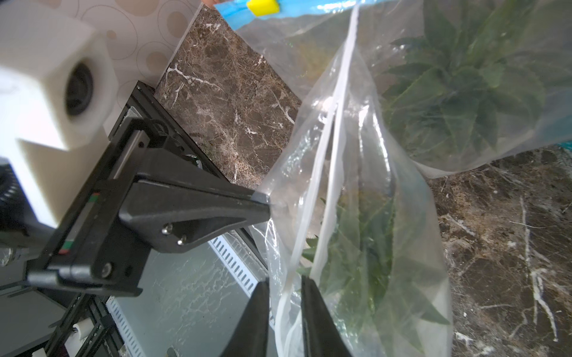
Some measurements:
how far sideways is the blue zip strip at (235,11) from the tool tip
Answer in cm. 2.7 cm left
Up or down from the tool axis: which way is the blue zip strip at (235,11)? up
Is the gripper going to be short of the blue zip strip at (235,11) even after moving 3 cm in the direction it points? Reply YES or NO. YES
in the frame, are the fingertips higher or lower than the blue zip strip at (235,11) lower
